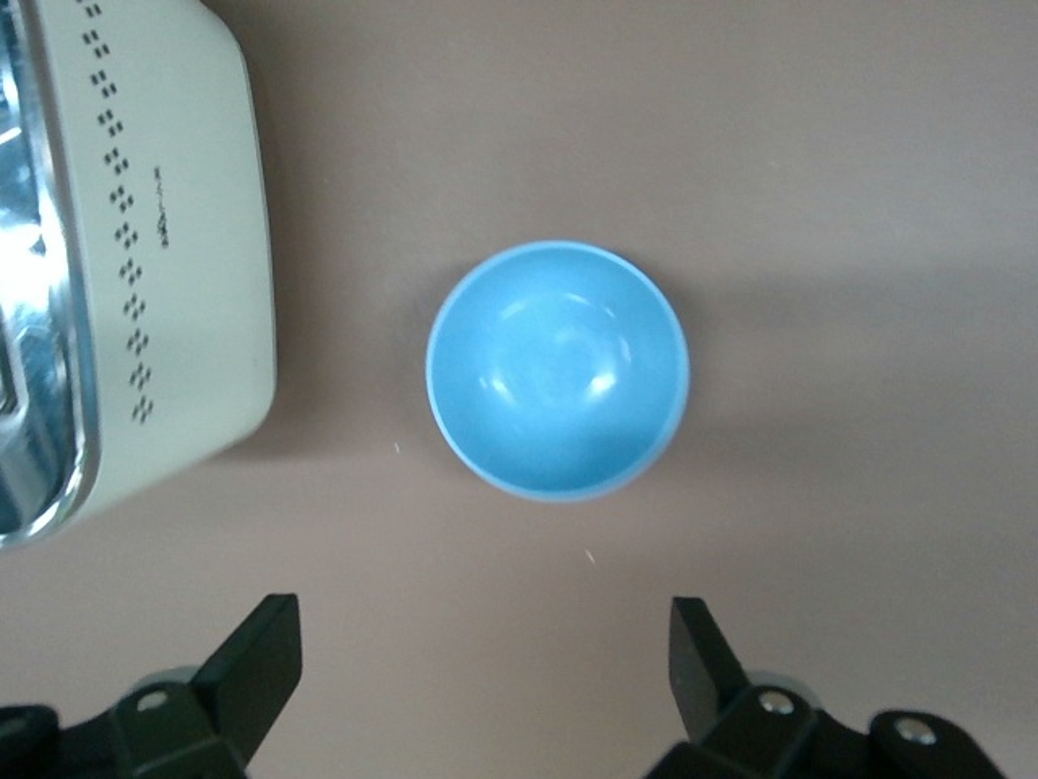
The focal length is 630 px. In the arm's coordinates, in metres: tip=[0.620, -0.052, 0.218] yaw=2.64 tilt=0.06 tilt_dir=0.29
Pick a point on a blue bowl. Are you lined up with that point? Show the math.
Blue bowl: pixel (557, 357)
Going straight down, the gripper lands at: (519, 464)
Offset right in the picture ~ 0.021 m
Offset up in the picture ~ 0.059 m
Picture right, in the arm's axes = (cos(yaw), sin(yaw)) = (cos(2.64), sin(2.64)) = (-0.877, 0.481)
Picture up, in the arm's axes = (-sin(yaw), cos(yaw)) = (-0.481, -0.877)
Move = offset right * picture right + offset up * picture up = 0.021 * (-0.877, 0.481) + 0.059 * (-0.481, -0.877) = (-0.047, -0.042) m
New position = tip + move = (0.620, -0.052) + (-0.047, -0.042) = (0.573, -0.094) m
Distance to move = sqrt((-0.047)**2 + (-0.042)**2) = 0.063 m
Lined up (within 0.02 m)? 0.063 >= 0.02, so no
